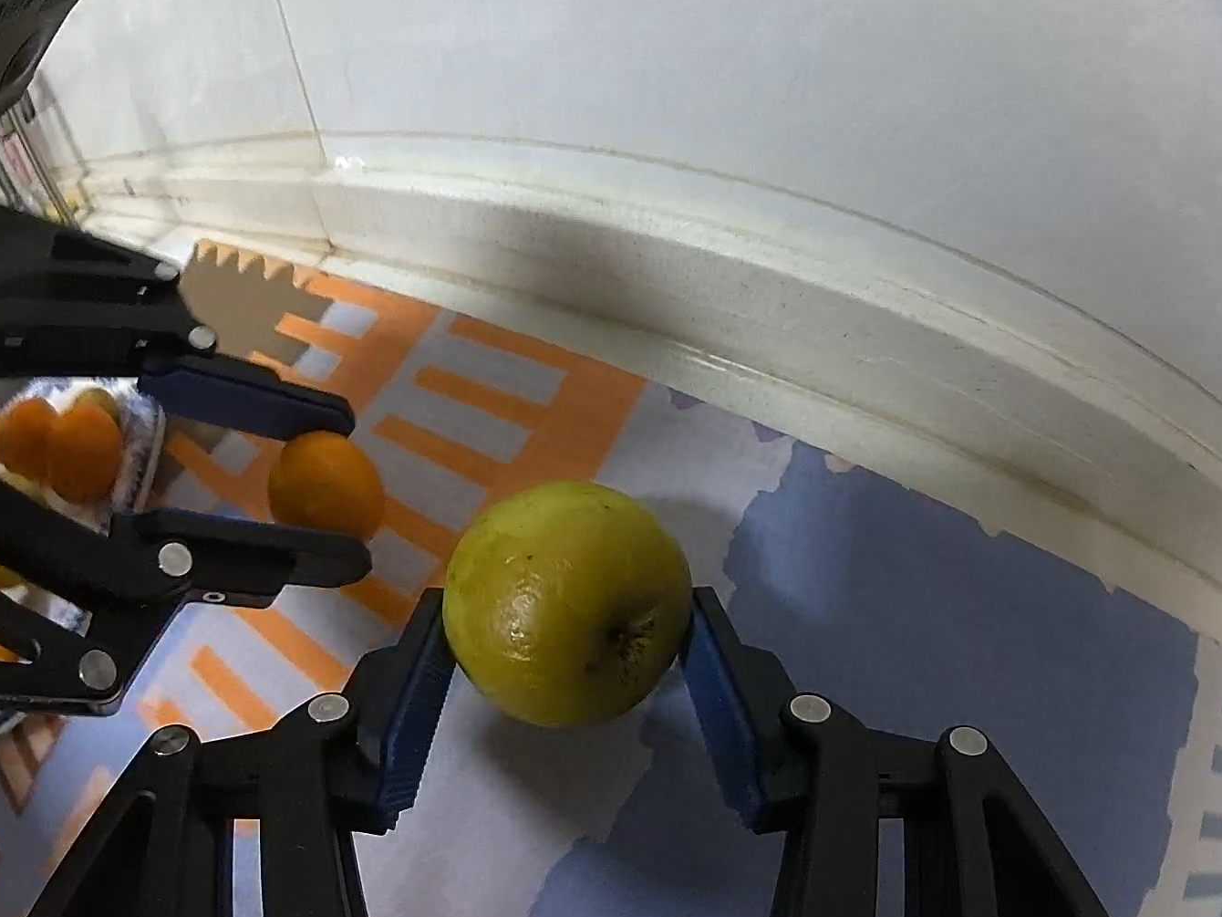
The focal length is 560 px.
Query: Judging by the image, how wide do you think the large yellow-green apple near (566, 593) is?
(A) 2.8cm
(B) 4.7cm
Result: B
